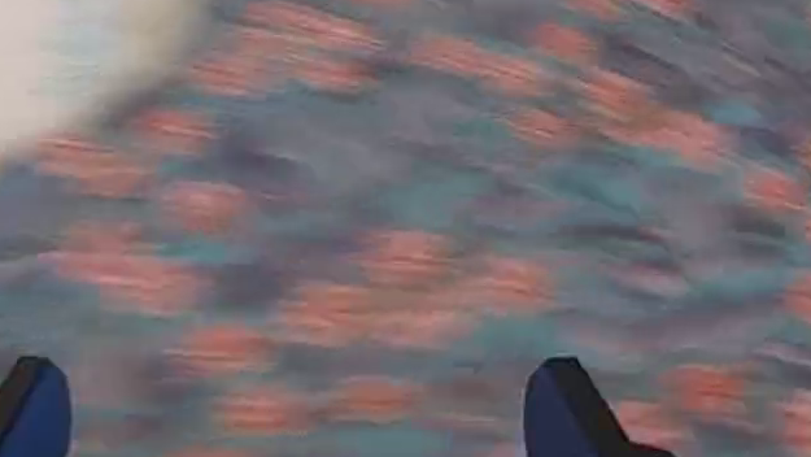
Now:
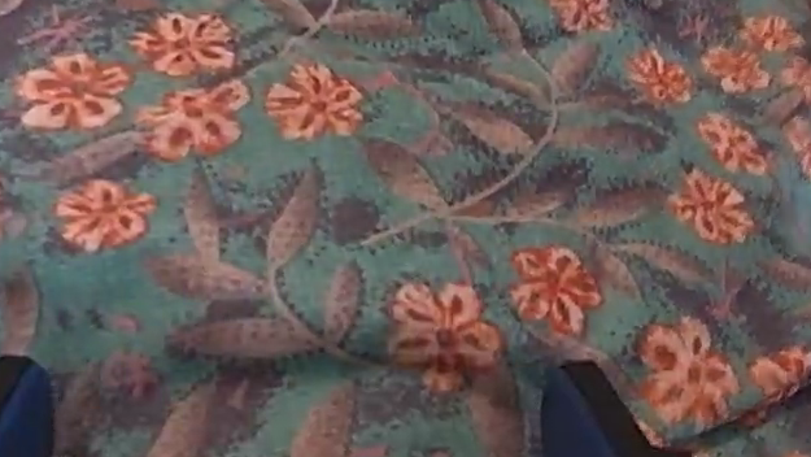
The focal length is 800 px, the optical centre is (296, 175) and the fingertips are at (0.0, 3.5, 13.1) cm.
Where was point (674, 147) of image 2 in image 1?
[787, 254]
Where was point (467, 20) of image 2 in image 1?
[612, 185]
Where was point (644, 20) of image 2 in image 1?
[754, 142]
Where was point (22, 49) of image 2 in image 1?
[286, 288]
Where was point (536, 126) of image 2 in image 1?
[678, 267]
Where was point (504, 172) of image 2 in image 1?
[660, 312]
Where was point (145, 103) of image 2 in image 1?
[388, 314]
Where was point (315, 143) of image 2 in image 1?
[519, 320]
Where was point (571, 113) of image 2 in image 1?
[704, 248]
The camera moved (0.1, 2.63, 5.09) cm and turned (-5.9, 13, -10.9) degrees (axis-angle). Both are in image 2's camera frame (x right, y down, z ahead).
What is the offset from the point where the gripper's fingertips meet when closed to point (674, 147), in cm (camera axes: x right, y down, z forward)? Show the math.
Match in image 1: (787, 254)
Lens distortion: too large to triangulate
Estimated depth ≈ 15.2 cm
Right of the camera ≈ 7.8 cm
Down from the camera ≈ -0.6 cm
From the fingertips = (right, down, depth) − fingertips = (7.8, -0.6, 15.2) − (0.0, 3.5, 13.1) = (7.8, -4.1, 2.1) cm
Between the fingers? no
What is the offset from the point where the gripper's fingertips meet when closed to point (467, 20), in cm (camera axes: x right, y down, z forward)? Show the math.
Match in image 1: (612, 185)
Lens distortion: too large to triangulate
Estimated depth ≈ 16.5 cm
Right of the camera = (x − centre x) × depth / focal length = (467 − 296) × 16.5 / 800 = 3.5 cm
Down from the camera = (y − centre y) × depth / focal length = (20 − 175) × 16.5 / 800 = -3.2 cm
From the fingertips = (right, down, depth) − fingertips = (3.5, -3.2, 16.5) − (0.0, 3.5, 13.1) = (3.5, -6.7, 3.4) cm
Between the fingers? no
